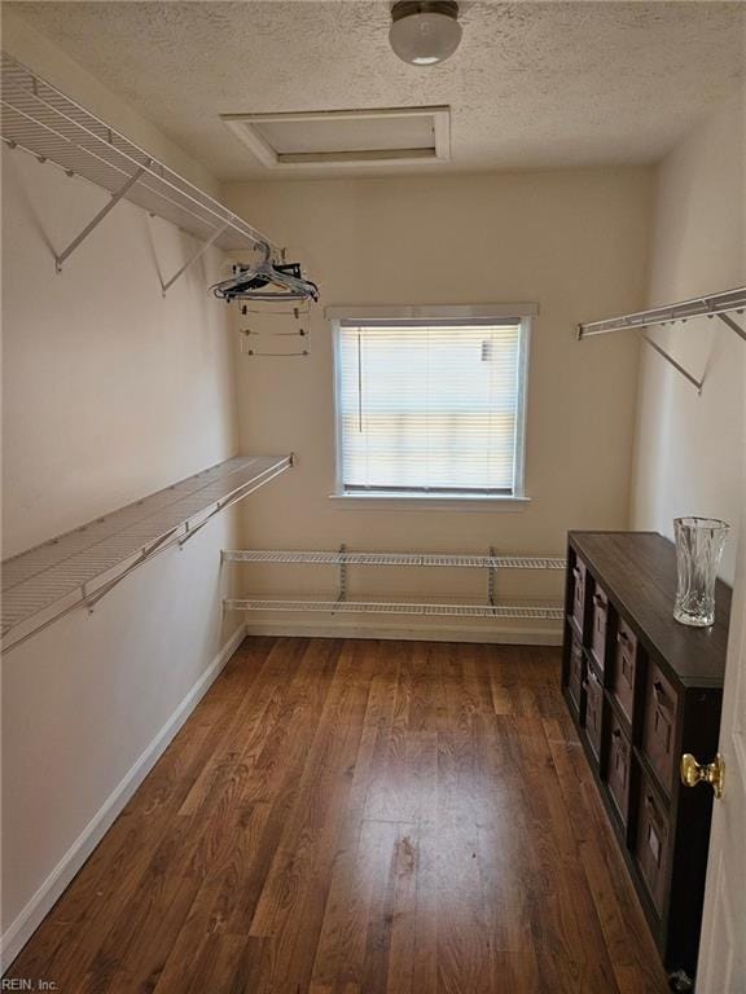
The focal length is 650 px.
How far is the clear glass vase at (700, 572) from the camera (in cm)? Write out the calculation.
Edge pixels: (700, 516), (700, 629)
True size ≈ 33.4 cm
Size in the image = 629 - 516 = 113 px
Distance from the camera = focal length · true size / size in the image = 650 · 33.4 / 113 = 192.1 cm
